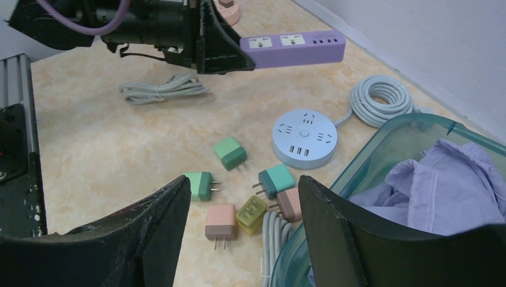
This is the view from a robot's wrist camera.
If a lidar swept both from the same distance, which of the free white socket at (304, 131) or the green plug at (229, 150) would it hit with fewer beams?
the green plug
In a mirrored copy of the camera image, which side of the green plug would the purple power strip appear on: right or left?
left
If your backpack had only a little room left, which would be easier to squeeze in: the free white socket or the green plug?
the green plug
To get the purple power strip sliding away from the green plug, which side of it do I hit, left or right, camera view?
left
